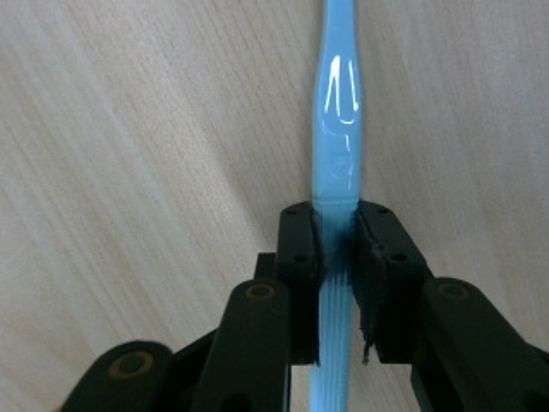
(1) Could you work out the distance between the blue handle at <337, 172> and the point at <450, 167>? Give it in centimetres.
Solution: 3.6 cm
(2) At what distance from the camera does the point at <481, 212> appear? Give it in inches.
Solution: 4.0 in
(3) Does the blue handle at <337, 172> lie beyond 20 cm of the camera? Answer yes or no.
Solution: No
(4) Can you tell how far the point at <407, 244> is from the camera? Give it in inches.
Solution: 2.8 in
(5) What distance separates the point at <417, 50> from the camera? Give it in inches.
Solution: 3.5 in
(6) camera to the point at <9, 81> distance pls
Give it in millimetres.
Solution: 97 mm
